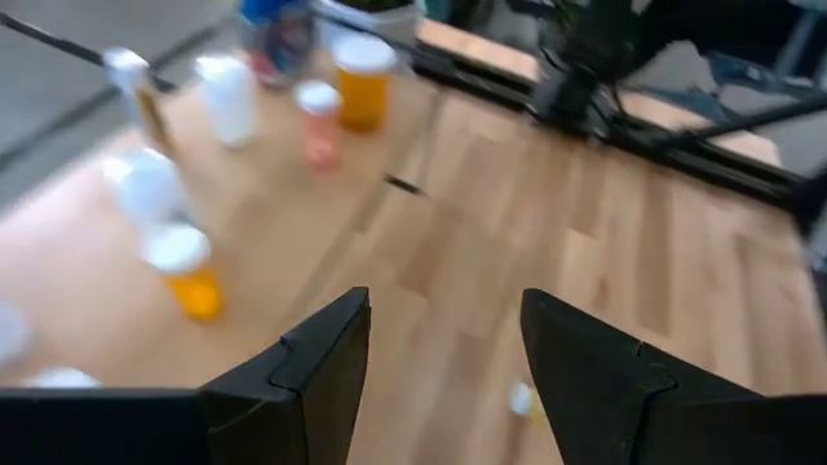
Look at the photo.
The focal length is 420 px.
Question: If the image were flipped so that up becomes down, which side of the white bottle at (228, 79) would the white cap at (363, 53) be on, right or left?
[A] left [B] right
Answer: [B]

Question: If the image were flipped left-to-right, on which side of the white bottle at (228, 79) would the white cap at (363, 53) be, left or right?
[A] right [B] left
Answer: [B]

